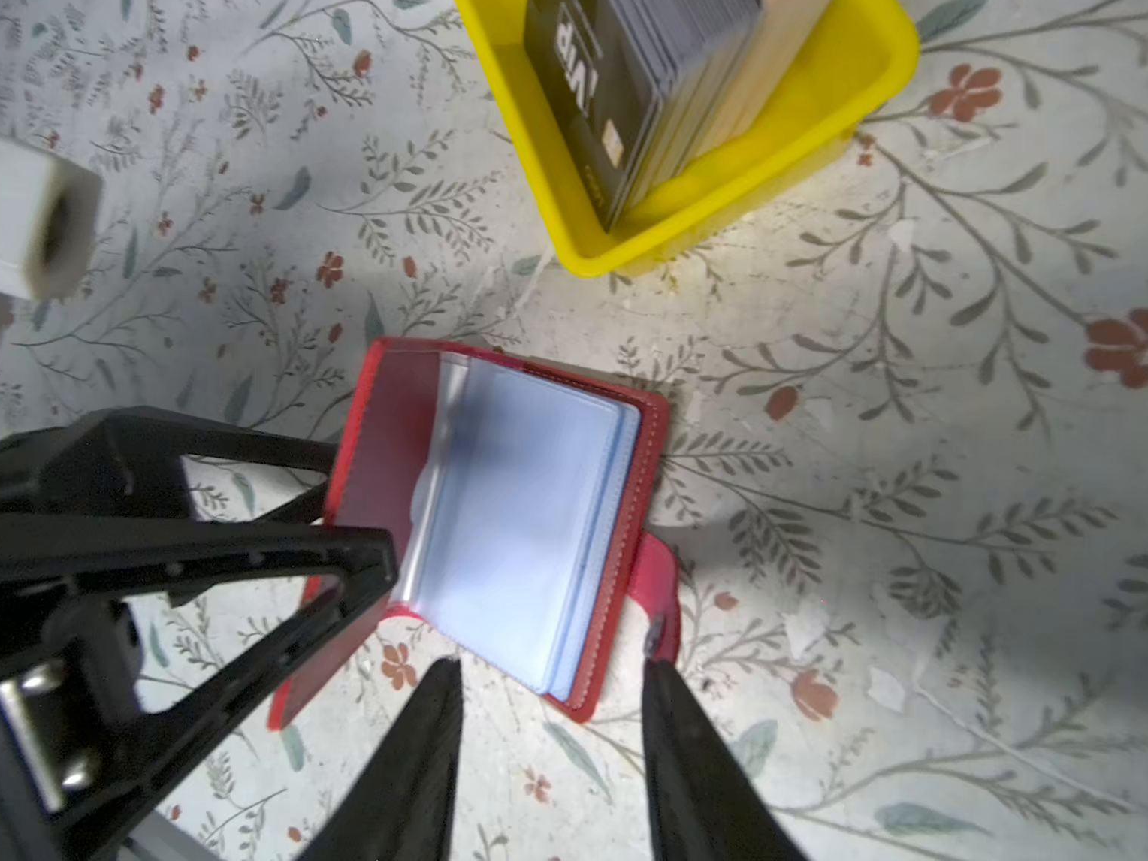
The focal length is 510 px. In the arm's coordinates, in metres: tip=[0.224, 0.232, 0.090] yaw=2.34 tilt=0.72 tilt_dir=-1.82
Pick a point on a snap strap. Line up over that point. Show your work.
Snap strap: pixel (662, 600)
Where the gripper would land: (655, 604)
Offset right in the picture ≈ 0.001 m
Offset up in the picture ≈ 0.001 m
Picture right, in the arm's axes = (cos(yaw), sin(yaw)) = (cos(2.34), sin(2.34)) = (-0.696, 0.718)
Picture up, in the arm's axes = (-sin(yaw), cos(yaw)) = (-0.718, -0.696)
Move = offset right × picture right + offset up × picture up = 0.001 × (-0.696, 0.718) + 0.001 × (-0.718, -0.696) = (-0.001, 0.000) m
Goal = tip + move = (0.224, 0.232) + (-0.001, 0.000) = (0.223, 0.232) m
Distance to move = √((-0.001)² + 0.000²) = 0.001 m
Lined up already (within 0.02 m)? 0.001 < 0.02, so yes
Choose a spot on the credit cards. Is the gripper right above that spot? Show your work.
Credit cards: pixel (638, 62)
Where the gripper would land: (655, 604)
Offset right in the picture ≈ 0.011 m (as if seen from straight overhead; perspective puts the point's pixel left of the landing spot)
Offset up in the picture ≈ 0.137 m
Picture right, in the arm's axes = (cos(yaw), sin(yaw)) = (cos(2.34), sin(2.34)) = (-0.696, 0.718)
Picture up, in the arm's axes = (-sin(yaw), cos(yaw)) = (-0.718, -0.696)
Move = offset right × picture right + offset up × picture up = 0.011 × (-0.696, 0.718) + 0.137 × (-0.718, -0.696) = (-0.106, -0.087) m
Goal = tip + move = (0.224, 0.232) + (-0.106, -0.087) = (0.118, 0.145) m
Distance to move = √((-0.106)² + (-0.087)²) = 0.137 m
Lined up (within 0.02 m)? 0.137 ≥ 0.02, so no
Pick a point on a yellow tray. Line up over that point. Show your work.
Yellow tray: pixel (753, 187)
Where the gripper would land: (655, 604)
Offset right in the picture ≈ 0.036 m
Offset up in the picture ≈ 0.105 m
Picture right, in the arm's axes = (cos(yaw), sin(yaw)) = (cos(2.34), sin(2.34)) = (-0.696, 0.718)
Picture up, in the arm's axes = (-sin(yaw), cos(yaw)) = (-0.718, -0.696)
Move = offset right × picture right + offset up × picture up = 0.036 × (-0.696, 0.718) + 0.105 × (-0.718, -0.696) = (-0.100, -0.047) m
Goal = tip + move = (0.224, 0.232) + (-0.100, -0.047) = (0.124, 0.185) m
Distance to move = √((-0.100)² + (-0.047)²) = 0.110 m
Lined up already (within 0.02 m)? 0.110 ≥ 0.02, so no
